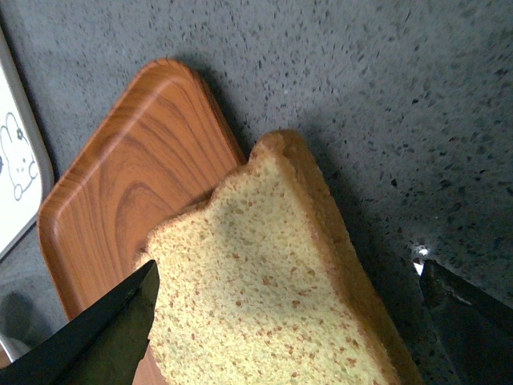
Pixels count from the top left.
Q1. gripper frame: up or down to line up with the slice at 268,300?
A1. down

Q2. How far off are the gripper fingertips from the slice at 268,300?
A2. 2.2cm

